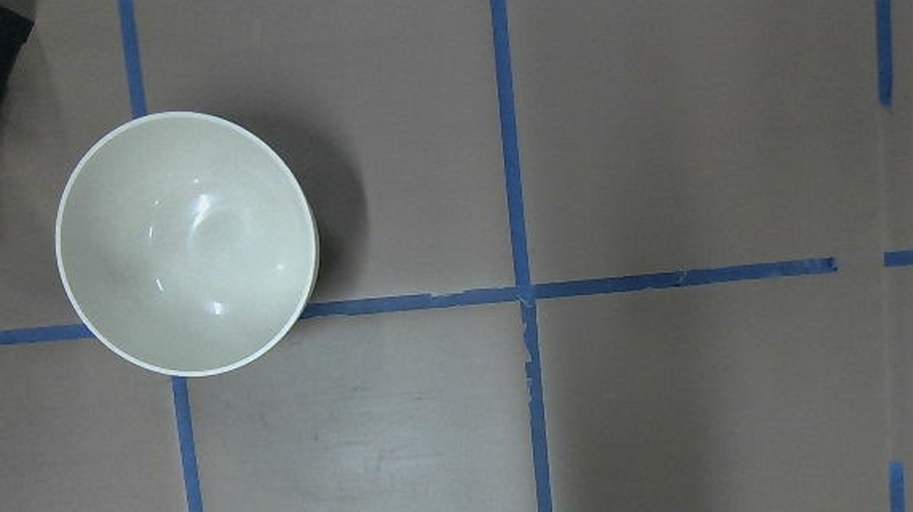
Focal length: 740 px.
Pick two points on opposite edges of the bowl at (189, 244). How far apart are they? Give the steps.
Real size ≈ 15.3 cm
Edges: (95, 334), (275, 154)
Size in pixels = √((275 − 95)² + (334 − 154)²) = 255 px
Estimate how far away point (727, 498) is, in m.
0.51
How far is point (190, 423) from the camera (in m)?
0.51
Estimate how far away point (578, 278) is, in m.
0.49
